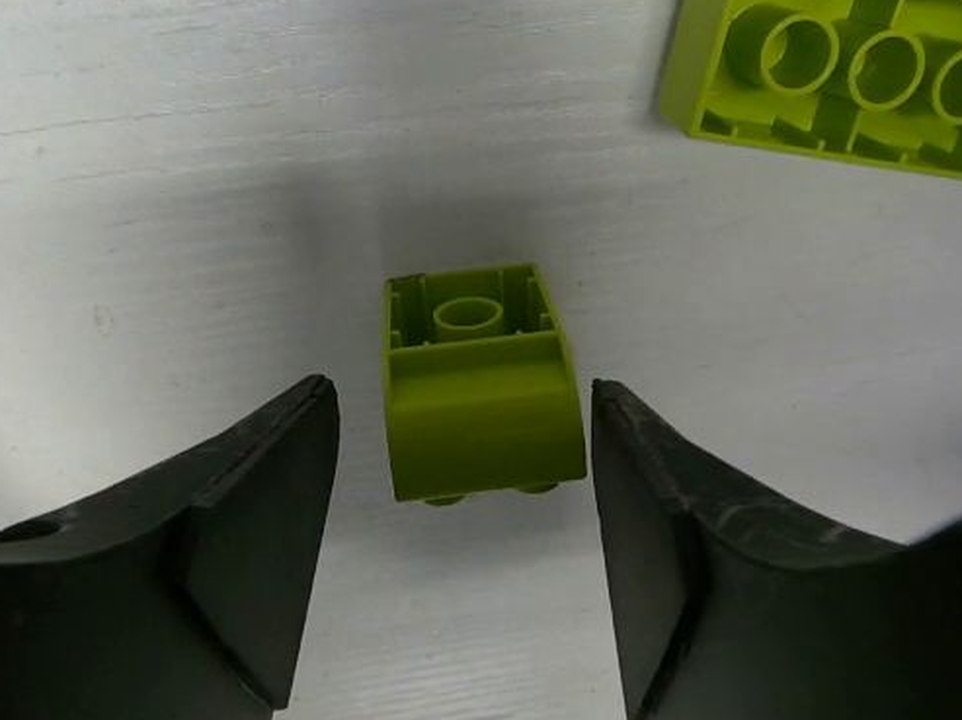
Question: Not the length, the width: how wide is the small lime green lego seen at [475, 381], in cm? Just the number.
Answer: 3.2

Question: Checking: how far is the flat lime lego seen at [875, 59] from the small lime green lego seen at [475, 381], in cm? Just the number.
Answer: 8.9

